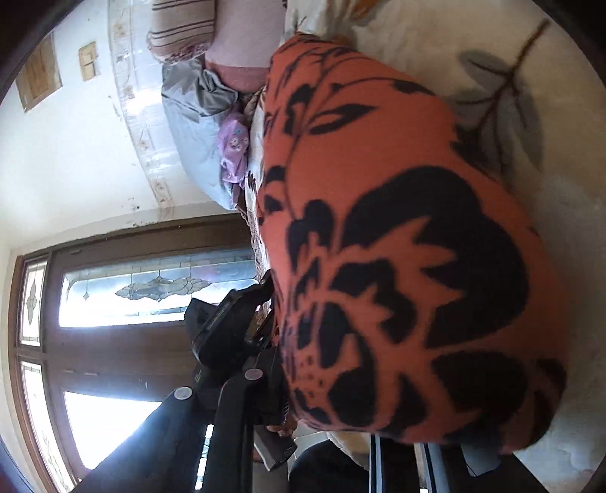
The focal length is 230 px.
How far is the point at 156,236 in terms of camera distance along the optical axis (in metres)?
1.144

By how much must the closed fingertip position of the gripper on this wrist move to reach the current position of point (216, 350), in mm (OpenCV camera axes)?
(-92, 46, 80)

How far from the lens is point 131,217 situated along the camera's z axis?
3.673 feet

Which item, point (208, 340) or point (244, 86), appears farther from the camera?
point (244, 86)

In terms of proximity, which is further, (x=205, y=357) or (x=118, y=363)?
(x=118, y=363)

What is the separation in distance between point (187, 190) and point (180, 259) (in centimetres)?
39.2

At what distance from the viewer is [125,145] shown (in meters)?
0.709

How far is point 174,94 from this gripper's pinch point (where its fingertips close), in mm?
854

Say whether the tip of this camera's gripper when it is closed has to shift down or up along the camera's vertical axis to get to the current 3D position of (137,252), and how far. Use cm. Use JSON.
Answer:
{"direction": "up", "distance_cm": 11.7}

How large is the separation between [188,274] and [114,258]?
1.750ft

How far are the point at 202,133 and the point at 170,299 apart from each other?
0.832 metres

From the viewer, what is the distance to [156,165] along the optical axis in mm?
897

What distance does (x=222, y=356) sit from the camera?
0.703 feet

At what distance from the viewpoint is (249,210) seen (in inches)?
31.07

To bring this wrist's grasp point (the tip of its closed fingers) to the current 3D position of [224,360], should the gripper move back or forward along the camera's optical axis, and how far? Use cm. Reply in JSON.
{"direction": "forward", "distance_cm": 8.6}

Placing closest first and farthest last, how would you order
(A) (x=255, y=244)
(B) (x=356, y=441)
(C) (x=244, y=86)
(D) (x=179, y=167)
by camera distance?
1. (B) (x=356, y=441)
2. (C) (x=244, y=86)
3. (A) (x=255, y=244)
4. (D) (x=179, y=167)

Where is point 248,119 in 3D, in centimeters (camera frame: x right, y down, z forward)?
(-16.7, -40.9, 54.0)

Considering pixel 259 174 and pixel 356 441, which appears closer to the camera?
pixel 356 441

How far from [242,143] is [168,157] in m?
0.620

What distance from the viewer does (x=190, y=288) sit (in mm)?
1099

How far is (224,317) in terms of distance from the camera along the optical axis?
0.216m

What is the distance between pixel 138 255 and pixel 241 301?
1.245 meters

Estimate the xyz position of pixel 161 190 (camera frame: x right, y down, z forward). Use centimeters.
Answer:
(-82.1, -42.5, 106.4)

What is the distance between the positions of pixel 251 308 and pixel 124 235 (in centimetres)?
138.0

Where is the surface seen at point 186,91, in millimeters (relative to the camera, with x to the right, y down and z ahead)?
(-375, -539, 492)

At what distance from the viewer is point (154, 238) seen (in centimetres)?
113.7

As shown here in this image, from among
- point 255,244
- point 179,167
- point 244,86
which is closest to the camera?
point 244,86
